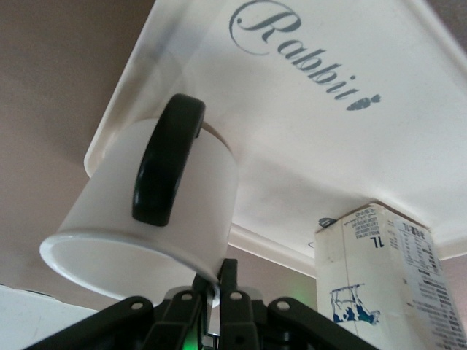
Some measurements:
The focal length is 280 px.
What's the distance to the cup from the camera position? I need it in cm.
About 11.3 centimetres
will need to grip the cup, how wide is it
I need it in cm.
About 8.0 centimetres
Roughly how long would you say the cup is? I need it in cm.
About 11.9 centimetres
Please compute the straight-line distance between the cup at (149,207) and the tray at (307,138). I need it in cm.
About 10.8 centimetres
